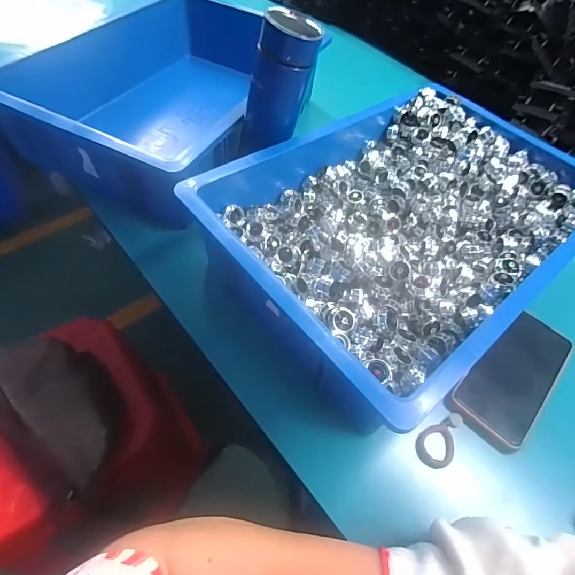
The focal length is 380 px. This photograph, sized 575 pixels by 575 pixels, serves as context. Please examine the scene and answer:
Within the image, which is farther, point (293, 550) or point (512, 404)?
point (512, 404)

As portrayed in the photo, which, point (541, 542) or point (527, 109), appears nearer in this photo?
point (541, 542)

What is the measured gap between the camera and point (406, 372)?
335 millimetres

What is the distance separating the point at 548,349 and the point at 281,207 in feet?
1.191

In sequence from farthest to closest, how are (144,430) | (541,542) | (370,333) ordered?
1. (144,430)
2. (370,333)
3. (541,542)

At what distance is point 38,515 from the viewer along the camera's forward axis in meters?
0.545

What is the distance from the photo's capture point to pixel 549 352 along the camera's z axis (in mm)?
435

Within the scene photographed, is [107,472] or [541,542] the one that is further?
[107,472]

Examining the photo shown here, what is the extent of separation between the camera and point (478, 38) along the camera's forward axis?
0.776 m

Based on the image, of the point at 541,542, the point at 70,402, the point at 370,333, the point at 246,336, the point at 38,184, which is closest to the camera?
the point at 541,542

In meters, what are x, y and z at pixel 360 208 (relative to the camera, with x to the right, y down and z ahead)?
(0.100, -0.107, 0.512)

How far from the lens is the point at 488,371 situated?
16.15 inches

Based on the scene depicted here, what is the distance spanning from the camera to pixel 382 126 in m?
0.564

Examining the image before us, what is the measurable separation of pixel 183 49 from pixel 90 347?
0.624 metres

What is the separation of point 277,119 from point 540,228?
13.60 inches

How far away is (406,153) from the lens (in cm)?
54.3

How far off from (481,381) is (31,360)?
64.1 centimetres

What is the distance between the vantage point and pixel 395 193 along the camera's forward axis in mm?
483

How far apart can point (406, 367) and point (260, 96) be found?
1.126 ft

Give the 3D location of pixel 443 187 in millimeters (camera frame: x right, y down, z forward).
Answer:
(208, -133, 499)

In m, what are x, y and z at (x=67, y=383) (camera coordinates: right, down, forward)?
(-0.315, 0.138, 0.573)

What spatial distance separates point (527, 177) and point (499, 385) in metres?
0.299

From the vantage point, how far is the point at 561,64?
2.226 ft
